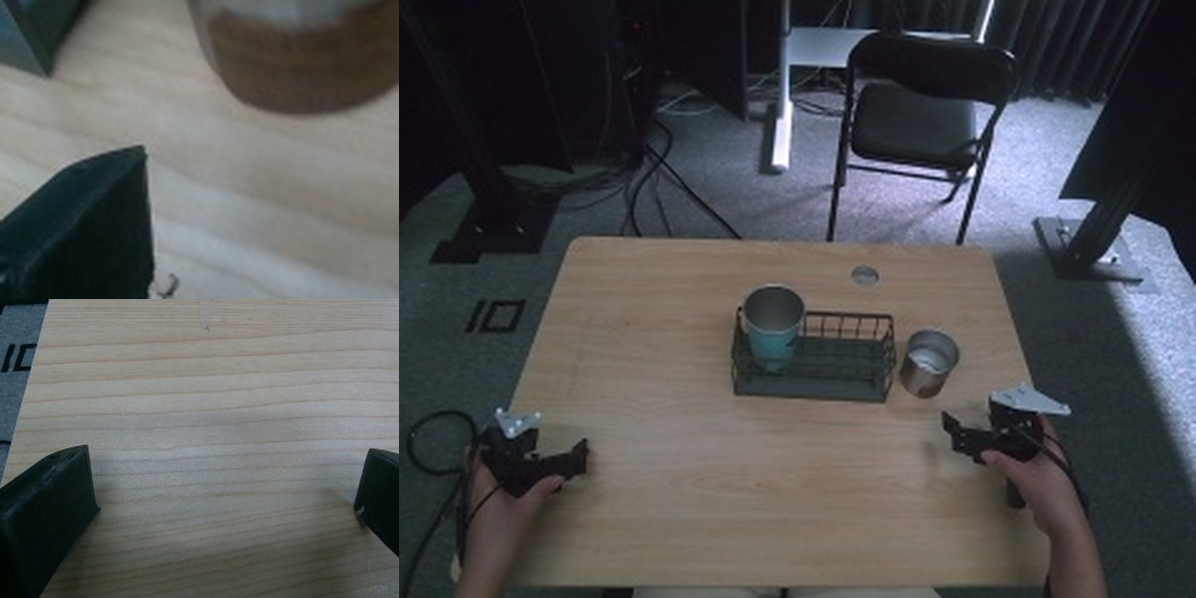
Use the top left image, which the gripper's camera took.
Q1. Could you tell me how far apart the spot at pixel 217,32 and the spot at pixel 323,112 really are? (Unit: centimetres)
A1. Estimated: 3.4 cm.

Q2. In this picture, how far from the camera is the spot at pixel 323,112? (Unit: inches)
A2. The depth is 6.1 in.

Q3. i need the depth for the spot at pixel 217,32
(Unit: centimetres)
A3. Somewhere near 14.7 cm.

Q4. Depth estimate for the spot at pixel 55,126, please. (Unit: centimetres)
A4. Close to 17.5 cm.

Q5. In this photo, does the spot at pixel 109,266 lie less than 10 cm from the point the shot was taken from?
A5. Yes.

